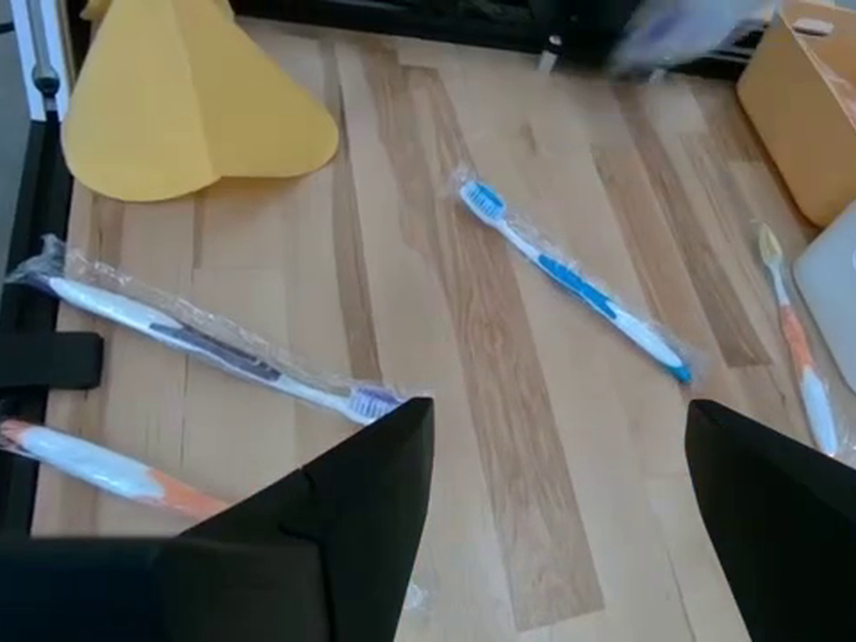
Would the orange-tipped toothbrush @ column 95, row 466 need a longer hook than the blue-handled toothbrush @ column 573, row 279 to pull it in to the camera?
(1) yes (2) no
(2)
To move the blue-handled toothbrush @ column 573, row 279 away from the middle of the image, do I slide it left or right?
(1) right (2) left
(1)
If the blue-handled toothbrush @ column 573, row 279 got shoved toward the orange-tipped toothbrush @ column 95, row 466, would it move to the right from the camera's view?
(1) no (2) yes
(1)
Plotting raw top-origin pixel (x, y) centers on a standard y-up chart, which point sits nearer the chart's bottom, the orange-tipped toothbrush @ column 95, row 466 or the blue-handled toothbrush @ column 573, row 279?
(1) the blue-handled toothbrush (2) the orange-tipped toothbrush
(1)
